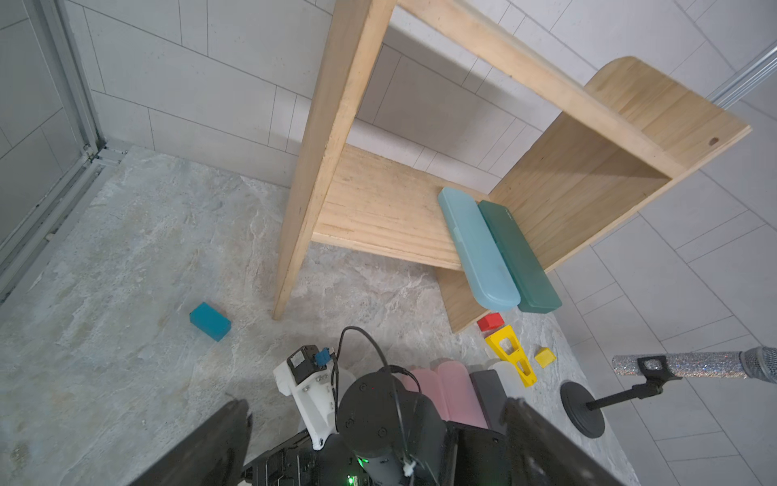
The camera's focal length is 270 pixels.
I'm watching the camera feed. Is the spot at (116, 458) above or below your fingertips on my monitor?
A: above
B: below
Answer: B
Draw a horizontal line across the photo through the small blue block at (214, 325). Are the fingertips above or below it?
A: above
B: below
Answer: B
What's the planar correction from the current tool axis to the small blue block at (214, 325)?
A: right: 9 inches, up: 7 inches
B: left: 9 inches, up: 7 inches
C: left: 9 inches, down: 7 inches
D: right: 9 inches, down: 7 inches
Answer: C
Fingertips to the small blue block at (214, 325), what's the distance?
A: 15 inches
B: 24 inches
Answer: A
